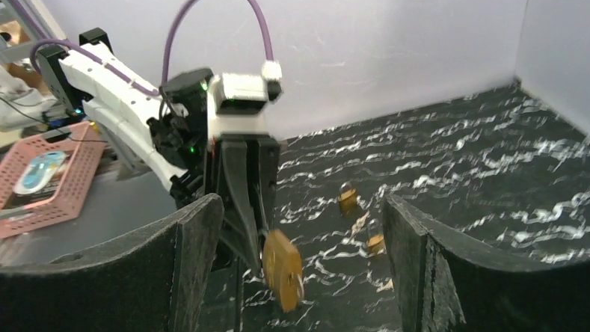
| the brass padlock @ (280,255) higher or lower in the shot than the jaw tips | lower |
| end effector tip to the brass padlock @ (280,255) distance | 0.105 m |
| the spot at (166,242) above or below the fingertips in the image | below |
